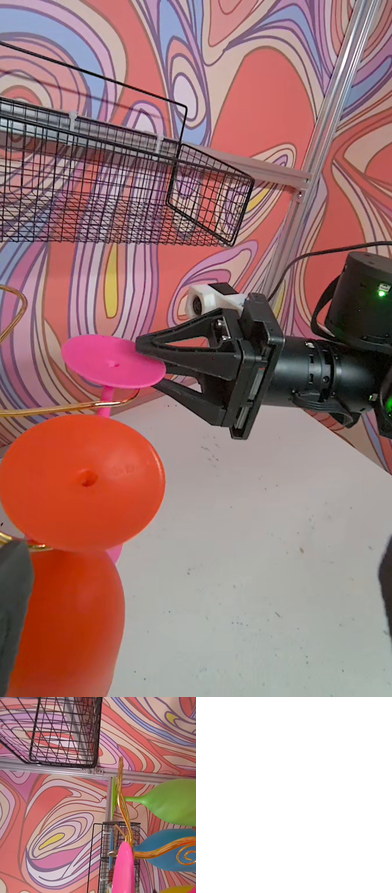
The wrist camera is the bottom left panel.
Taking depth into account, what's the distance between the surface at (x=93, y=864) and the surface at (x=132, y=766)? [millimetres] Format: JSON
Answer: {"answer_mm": 379}
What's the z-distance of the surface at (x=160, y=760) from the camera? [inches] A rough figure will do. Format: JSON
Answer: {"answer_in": 22}
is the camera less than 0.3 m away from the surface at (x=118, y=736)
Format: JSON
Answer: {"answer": false}
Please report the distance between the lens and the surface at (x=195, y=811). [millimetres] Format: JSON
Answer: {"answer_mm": 240}
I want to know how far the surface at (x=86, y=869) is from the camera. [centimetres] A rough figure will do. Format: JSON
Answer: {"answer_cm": 63}
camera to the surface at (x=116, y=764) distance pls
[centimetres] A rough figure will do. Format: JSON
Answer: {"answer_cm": 65}
